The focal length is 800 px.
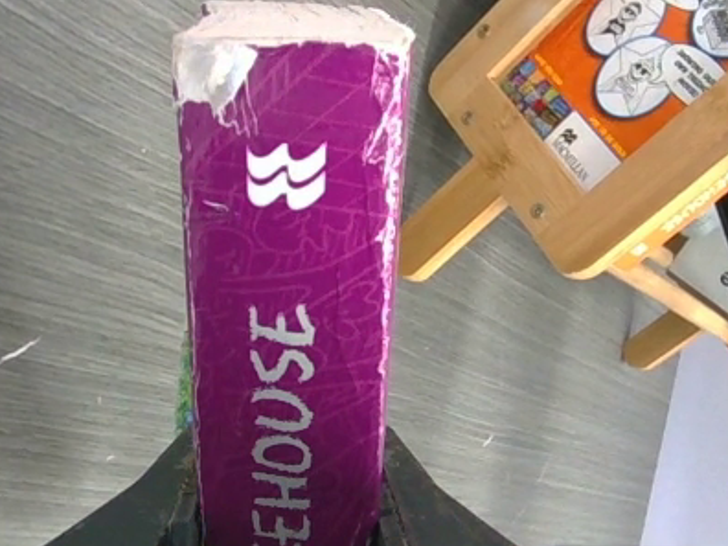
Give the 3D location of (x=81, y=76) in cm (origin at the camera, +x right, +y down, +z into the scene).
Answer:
(-10.3, -7.2, 28.8)

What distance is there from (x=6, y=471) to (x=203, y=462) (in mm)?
217

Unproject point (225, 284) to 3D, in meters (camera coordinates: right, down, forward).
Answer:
(-0.015, 0.001, 0.083)

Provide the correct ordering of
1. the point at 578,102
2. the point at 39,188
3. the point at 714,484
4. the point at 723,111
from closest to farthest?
the point at 39,188, the point at 723,111, the point at 578,102, the point at 714,484

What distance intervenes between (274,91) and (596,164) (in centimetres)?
32.7

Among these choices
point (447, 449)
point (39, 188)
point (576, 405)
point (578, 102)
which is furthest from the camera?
point (576, 405)

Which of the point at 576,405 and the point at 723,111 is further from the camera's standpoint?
the point at 576,405

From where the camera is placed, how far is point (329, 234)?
8.2 centimetres

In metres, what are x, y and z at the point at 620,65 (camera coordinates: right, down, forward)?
(0.118, -0.095, 0.387)

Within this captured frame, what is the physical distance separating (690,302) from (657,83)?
0.698 feet

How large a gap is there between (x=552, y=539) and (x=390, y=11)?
41.8cm

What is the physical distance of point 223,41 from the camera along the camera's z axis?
0.075m

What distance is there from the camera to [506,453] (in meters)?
0.551

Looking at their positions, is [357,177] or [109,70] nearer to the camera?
[357,177]

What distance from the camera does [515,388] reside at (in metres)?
0.556

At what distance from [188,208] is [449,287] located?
0.407 m

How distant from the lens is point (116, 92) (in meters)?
0.300

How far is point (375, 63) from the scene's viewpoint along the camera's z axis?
0.077 m

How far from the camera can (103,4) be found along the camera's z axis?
0.964ft

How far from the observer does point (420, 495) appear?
100 millimetres

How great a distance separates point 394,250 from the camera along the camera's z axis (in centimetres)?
8.6

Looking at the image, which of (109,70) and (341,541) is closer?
(341,541)

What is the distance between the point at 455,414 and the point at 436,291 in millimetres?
83
